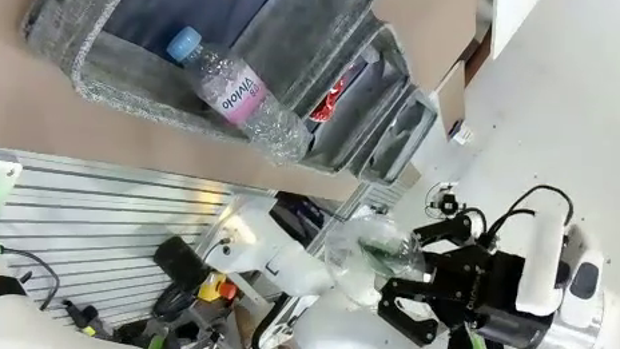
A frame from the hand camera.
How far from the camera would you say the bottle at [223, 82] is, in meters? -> 0.418
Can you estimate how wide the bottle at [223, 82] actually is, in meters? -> 0.048
